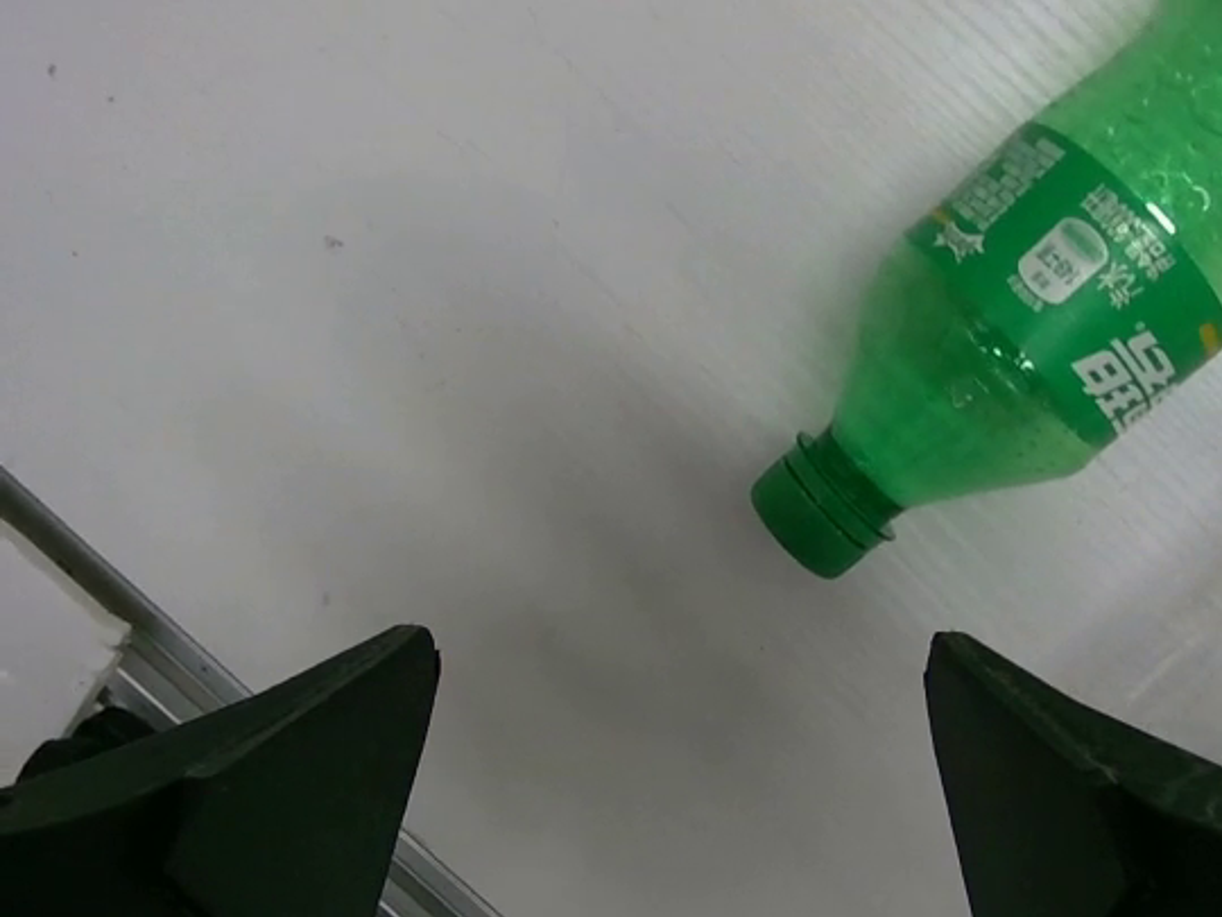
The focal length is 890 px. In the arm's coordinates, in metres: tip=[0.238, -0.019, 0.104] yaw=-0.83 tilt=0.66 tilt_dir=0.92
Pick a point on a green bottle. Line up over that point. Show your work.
Green bottle: pixel (1064, 338)
Spot straight below the gripper: (738, 527)
Offset right in the image ≈ 0.066 m
Offset up in the image ≈ 0.051 m
Image right, in the arm's axes = (cos(yaw), sin(yaw)) = (cos(-0.83), sin(-0.83)) = (0.675, -0.738)
Image up, in the arm's axes = (-sin(yaw), cos(yaw)) = (0.738, 0.675)
Move = offset right × image right + offset up × image up = 0.066 × (0.675, -0.738) + 0.051 × (0.738, 0.675) = (0.082, -0.014) m
New position = tip + move = (0.238, -0.019) + (0.082, -0.014) = (0.320, -0.033) m
Distance to move = √(0.082² + (-0.014)²) = 0.083 m
Lined up to begin with (within 0.02 m)? 0.083 ≥ 0.02, so no
